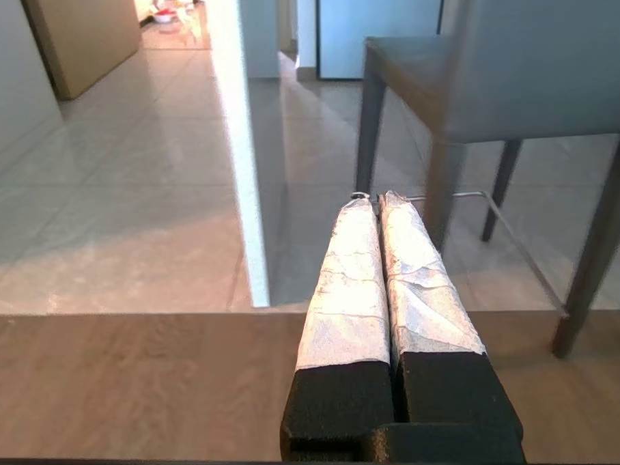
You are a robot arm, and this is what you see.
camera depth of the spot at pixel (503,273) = 113.6 cm
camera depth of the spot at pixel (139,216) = 137.5 cm
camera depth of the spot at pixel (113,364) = 93.8 cm
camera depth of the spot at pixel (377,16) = 218.3 cm
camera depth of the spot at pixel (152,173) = 159.1 cm
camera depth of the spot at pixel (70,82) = 216.5 cm
